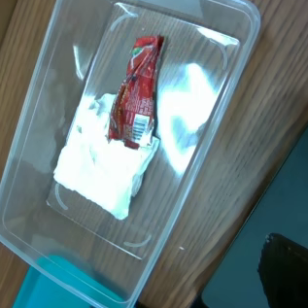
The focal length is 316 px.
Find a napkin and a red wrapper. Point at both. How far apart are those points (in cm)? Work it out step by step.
Napkin: pixel (102, 163), depth ≈ 38.6 cm
Red wrapper: pixel (138, 92), depth ≈ 35.0 cm
Gap across the image ≈ 9.2 cm
Depth gap = 38.6 - 35.0 = 3.6 cm
Distance = √(gap across the image² + depth gap²) = √(9.2² + 3.6²) = 9.9 cm
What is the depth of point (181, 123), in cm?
37.1
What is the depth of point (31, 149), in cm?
37.2
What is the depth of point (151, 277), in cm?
40.2
